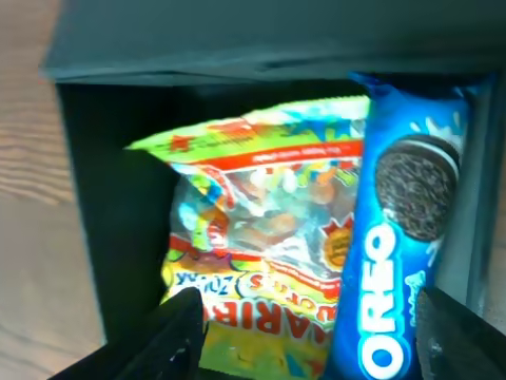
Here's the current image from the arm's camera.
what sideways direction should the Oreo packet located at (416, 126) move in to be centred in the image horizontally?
left
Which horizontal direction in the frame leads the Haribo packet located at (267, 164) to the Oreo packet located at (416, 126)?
right
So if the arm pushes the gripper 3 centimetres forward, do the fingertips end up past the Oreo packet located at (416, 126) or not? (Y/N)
N
